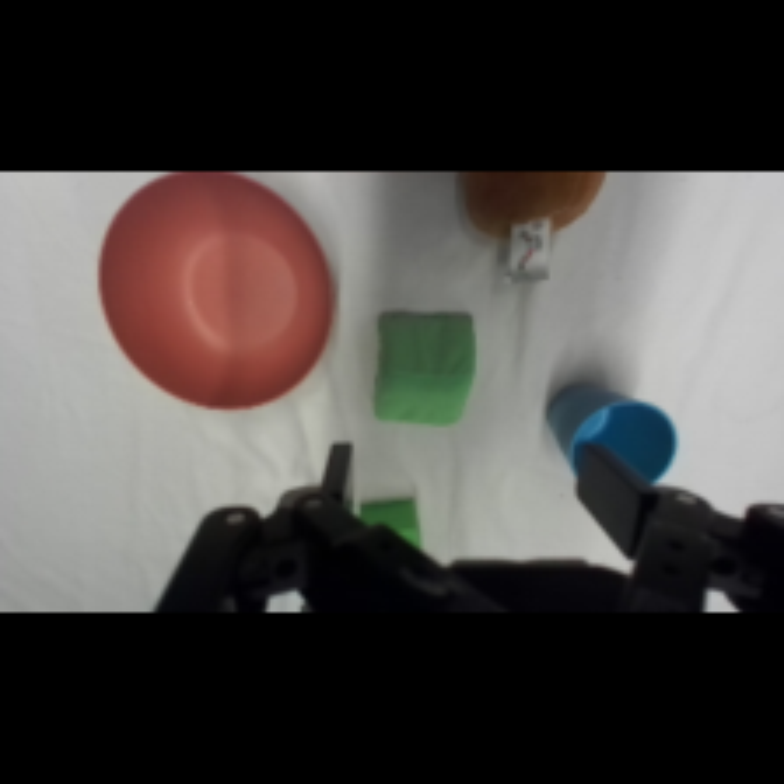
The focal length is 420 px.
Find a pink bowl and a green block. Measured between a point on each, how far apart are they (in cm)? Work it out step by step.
Pink bowl: pixel (215, 288), depth ≈ 37.1 cm
Green block: pixel (428, 362), depth ≈ 35.0 cm
Gap across the image ≈ 19.7 cm
Depth gap = 37.1 − 35.0 = 2.1 cm
Total distance = √(gap across the image² + depth gap²) = √(19.7² + 2.1²) = 19.8 cm
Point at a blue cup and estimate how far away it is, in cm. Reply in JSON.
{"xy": [642, 435], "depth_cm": 35.2}
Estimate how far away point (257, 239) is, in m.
0.359
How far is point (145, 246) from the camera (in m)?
0.336
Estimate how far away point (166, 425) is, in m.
0.412
